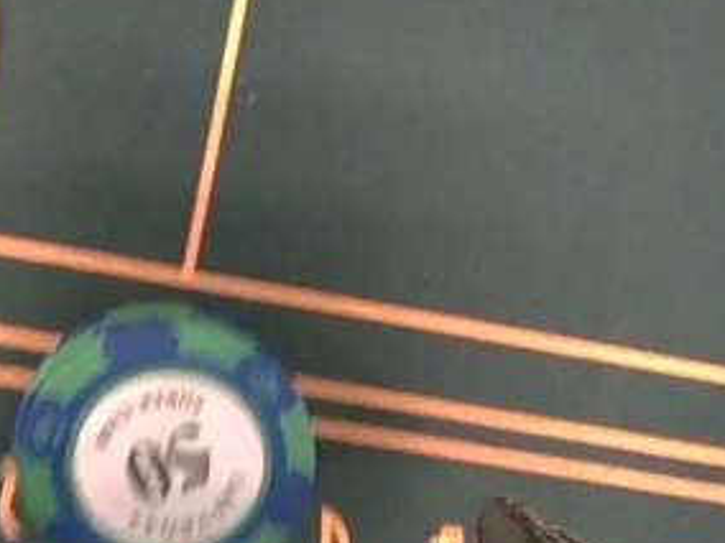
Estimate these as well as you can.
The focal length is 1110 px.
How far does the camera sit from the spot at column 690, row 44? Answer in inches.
6.5
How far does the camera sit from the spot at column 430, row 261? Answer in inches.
6.5
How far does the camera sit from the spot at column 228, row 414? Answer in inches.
5.8
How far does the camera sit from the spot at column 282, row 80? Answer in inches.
6.1
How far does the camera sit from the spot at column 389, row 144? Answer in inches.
6.3
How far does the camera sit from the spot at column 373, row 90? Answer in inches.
6.2
